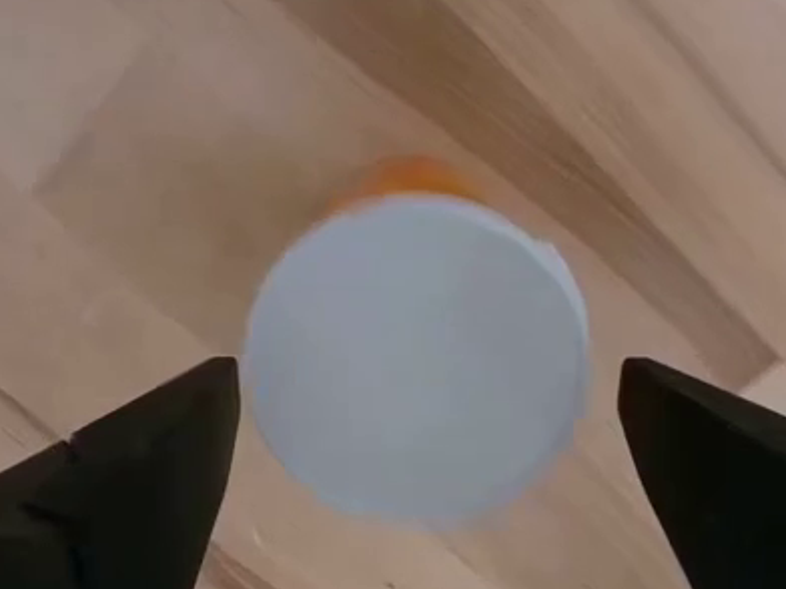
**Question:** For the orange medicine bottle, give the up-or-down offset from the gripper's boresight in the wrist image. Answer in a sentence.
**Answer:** The orange medicine bottle is 16 mm up.

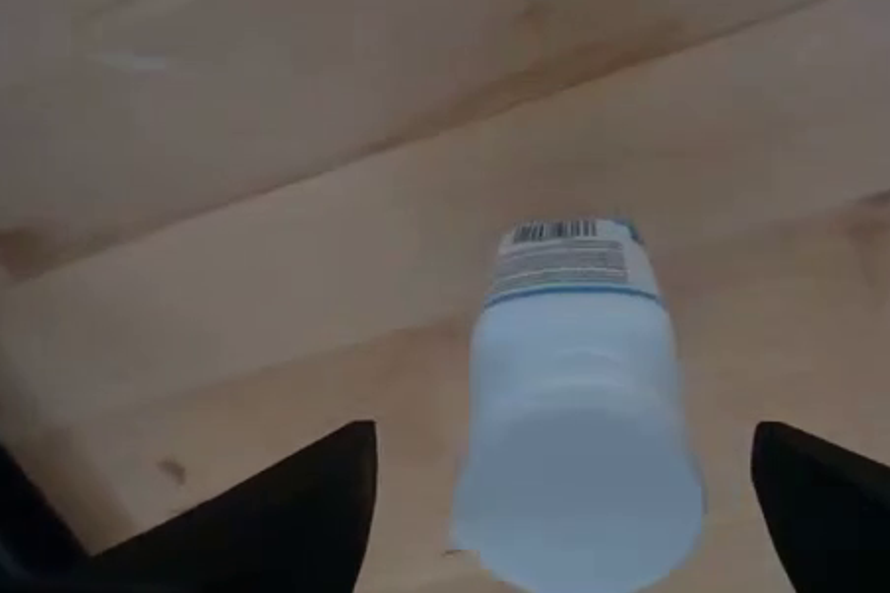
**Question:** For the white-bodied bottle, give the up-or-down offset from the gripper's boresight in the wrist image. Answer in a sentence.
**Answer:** The white-bodied bottle is 11 mm up.

